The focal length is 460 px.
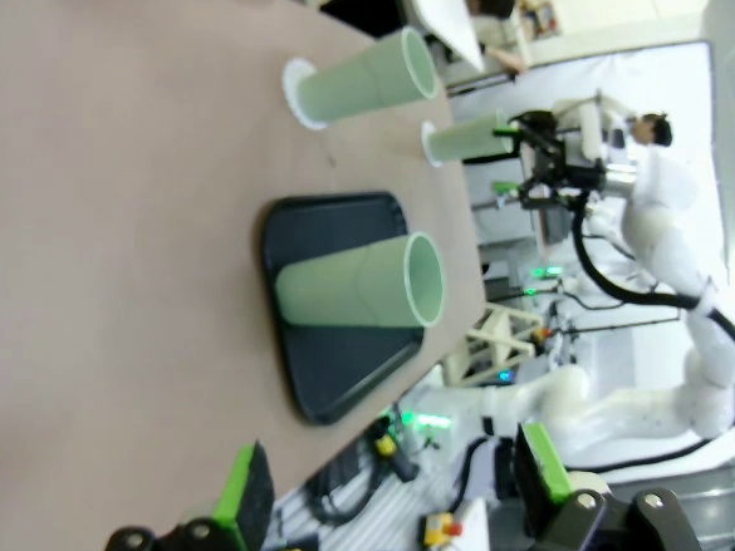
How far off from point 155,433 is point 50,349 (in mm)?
112

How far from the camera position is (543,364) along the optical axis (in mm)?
2608

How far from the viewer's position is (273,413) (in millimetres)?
451

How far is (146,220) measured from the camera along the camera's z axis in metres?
0.348

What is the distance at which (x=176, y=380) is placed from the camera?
35.7 centimetres

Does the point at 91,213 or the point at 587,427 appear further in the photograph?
the point at 587,427

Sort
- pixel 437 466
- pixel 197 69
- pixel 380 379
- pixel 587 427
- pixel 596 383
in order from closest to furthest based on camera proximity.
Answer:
pixel 197 69 < pixel 380 379 < pixel 587 427 < pixel 437 466 < pixel 596 383

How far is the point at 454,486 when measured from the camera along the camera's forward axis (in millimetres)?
1219

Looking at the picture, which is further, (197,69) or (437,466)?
(437,466)

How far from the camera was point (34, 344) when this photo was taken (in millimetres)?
254

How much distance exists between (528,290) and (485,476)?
3.608 ft

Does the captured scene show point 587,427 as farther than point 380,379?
Yes

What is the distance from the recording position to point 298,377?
0.491 metres

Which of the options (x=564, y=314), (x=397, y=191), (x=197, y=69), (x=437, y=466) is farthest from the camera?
(x=564, y=314)

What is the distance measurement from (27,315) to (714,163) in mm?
4260

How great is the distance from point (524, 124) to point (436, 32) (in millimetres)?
633

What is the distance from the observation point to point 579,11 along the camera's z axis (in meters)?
3.640

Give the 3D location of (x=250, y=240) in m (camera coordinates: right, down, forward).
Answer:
(-0.118, -0.036, 0.453)

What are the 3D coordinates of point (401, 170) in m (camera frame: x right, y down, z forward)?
(0.059, -0.182, 0.779)

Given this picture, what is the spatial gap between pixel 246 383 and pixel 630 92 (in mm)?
3029

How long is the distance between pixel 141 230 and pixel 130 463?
0.619 ft

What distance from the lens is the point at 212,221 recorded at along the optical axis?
41.2 centimetres

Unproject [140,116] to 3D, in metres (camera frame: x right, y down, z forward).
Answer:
(-0.195, -0.138, 0.346)
